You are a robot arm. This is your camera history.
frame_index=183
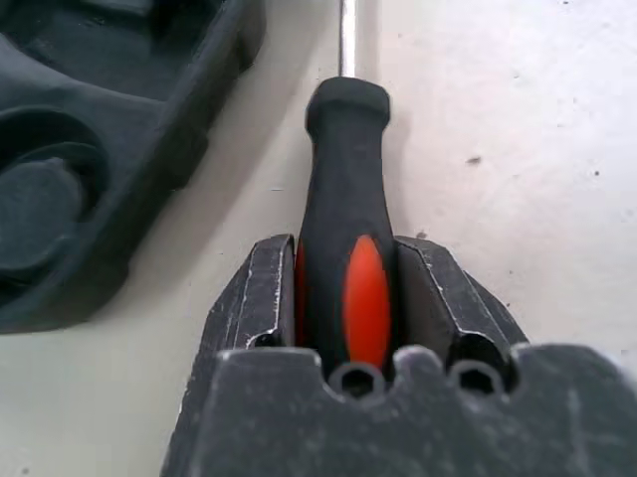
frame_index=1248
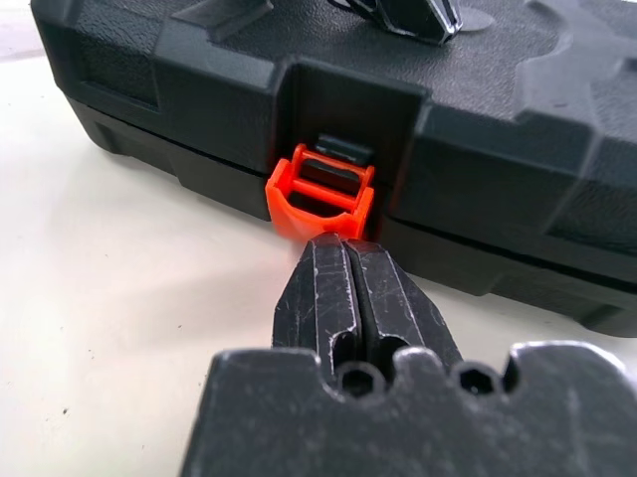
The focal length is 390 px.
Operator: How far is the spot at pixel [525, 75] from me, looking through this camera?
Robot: About 96 mm.
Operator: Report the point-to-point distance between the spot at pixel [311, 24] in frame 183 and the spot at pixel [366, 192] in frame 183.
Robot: About 70 mm.
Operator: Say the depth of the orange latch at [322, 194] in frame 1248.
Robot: About 100 mm.
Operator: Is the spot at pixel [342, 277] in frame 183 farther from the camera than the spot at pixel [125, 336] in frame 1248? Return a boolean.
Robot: False
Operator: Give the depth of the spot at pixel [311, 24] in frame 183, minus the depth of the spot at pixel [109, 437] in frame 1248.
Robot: 30 mm.
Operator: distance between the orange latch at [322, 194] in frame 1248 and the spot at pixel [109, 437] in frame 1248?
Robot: About 80 mm.
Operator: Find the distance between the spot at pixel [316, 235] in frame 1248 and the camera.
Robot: About 104 mm.
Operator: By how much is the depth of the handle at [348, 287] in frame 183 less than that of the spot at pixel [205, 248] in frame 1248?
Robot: 53 mm.
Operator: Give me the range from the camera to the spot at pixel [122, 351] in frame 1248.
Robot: About 109 mm.
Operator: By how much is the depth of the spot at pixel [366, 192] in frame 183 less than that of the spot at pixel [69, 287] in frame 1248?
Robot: 32 mm.
